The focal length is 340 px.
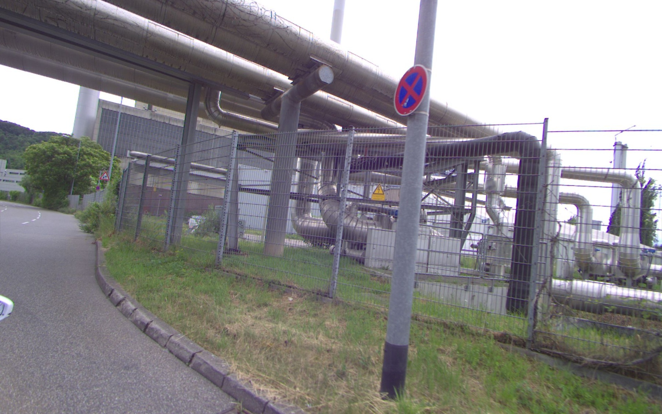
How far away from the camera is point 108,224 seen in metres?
12.1

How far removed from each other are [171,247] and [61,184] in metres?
62.8

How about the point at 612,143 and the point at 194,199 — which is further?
the point at 194,199

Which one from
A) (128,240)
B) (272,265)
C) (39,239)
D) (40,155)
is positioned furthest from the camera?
(40,155)

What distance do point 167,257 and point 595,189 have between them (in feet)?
25.4

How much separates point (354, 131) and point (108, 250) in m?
7.57

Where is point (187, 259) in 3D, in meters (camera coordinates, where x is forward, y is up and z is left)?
(7.05, -0.87, 3.01)

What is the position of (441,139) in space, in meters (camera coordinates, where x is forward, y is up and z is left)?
(4.51, 0.98, -1.44)

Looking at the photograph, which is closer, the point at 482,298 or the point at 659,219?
the point at 659,219

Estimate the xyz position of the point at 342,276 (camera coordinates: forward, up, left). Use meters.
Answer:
(7.75, -1.32, -0.23)

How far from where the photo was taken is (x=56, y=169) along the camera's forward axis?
52868mm

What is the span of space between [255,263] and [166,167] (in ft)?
12.5

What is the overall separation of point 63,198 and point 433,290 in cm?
6387

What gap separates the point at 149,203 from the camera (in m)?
9.35

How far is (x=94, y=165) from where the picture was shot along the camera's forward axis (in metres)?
54.3

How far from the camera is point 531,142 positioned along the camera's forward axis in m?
4.00

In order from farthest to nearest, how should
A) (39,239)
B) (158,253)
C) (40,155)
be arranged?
(40,155) > (39,239) > (158,253)

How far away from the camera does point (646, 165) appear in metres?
3.54

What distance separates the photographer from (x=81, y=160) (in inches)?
2178

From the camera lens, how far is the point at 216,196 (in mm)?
6615

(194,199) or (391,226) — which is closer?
(194,199)

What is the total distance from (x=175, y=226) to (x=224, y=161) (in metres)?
4.06

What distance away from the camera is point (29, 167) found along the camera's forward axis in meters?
59.4
